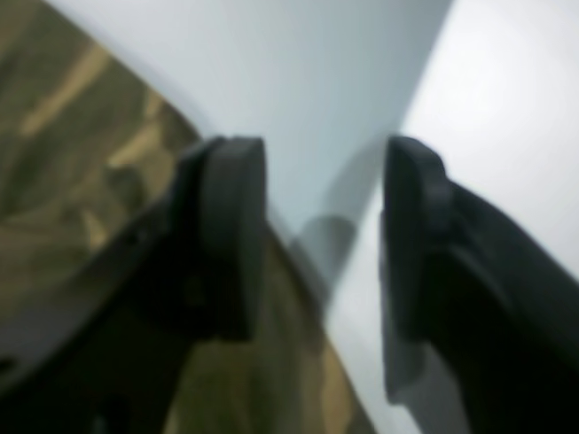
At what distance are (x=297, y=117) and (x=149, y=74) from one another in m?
0.053

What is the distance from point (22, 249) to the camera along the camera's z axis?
15.4 centimetres

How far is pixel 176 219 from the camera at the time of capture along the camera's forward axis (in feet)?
0.284

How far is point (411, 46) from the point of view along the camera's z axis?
0.139 metres

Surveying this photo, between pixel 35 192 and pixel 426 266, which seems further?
pixel 35 192

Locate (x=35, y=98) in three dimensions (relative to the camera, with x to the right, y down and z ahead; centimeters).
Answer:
(-8.4, -3.9, 16.4)

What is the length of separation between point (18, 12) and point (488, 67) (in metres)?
0.160

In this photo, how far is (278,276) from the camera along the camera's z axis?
0.441ft

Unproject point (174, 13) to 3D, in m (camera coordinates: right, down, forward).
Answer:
(-0.038, -0.068, 0.162)

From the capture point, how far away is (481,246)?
0.075 m

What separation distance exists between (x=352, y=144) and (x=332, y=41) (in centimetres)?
3.4

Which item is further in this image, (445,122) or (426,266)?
(445,122)

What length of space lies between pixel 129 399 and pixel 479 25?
0.129m

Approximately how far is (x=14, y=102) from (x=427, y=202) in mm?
147

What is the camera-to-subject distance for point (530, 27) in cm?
13.1

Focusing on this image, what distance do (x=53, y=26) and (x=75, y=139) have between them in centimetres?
4.5

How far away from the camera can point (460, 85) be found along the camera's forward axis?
0.133 metres

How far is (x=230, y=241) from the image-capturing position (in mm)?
87

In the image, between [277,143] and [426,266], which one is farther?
[277,143]

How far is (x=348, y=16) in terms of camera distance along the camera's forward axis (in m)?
0.146

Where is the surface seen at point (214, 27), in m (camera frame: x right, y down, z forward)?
(-0.024, -0.062, 0.157)
